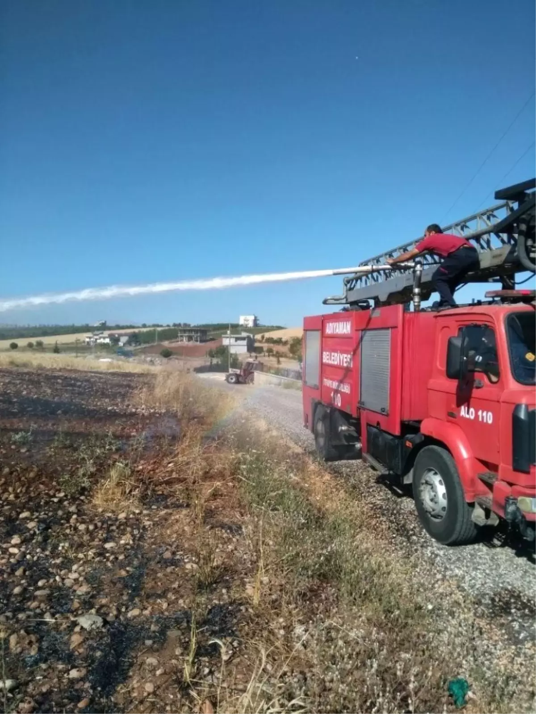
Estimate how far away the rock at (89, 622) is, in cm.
348.4
